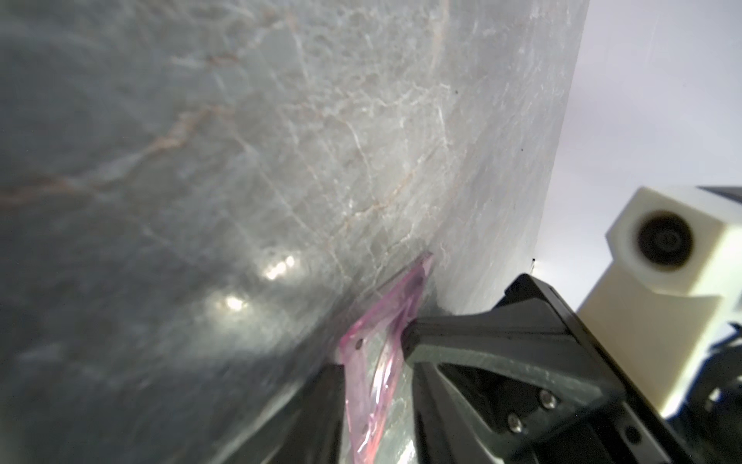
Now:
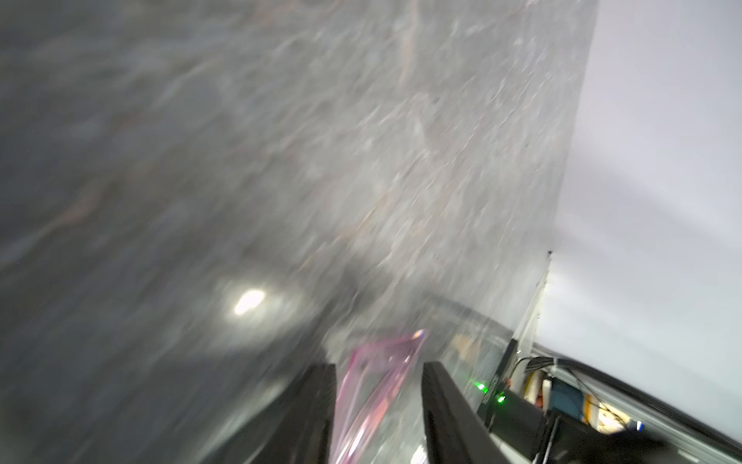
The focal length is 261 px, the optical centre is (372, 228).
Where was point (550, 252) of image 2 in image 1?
[533, 259]
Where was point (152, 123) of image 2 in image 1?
[240, 66]
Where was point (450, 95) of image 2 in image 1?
[466, 89]
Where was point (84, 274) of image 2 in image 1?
[171, 201]
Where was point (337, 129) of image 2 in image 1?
[379, 103]
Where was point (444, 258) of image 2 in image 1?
[451, 246]
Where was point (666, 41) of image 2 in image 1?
[641, 66]
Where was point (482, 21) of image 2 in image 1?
[495, 25]
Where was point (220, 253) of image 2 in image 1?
[278, 204]
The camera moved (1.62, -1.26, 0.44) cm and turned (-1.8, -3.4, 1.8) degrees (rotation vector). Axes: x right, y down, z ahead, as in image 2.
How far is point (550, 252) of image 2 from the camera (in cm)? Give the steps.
Same point in image 1: (533, 259)
Lens distortion: small
Corrected for the turn = (533, 259) rotated by (1.8, 3.4, -1.8) degrees = (556, 246)
Disparity in x = 556 - 550 = 6 px, too small to triangulate
Depth by eye ≈ 48.3 cm
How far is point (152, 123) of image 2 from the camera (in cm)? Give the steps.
Same point in image 1: (240, 66)
Lens distortion: small, but non-square pixels can throw off triangulation
Depth by eye ≈ 4.7 cm
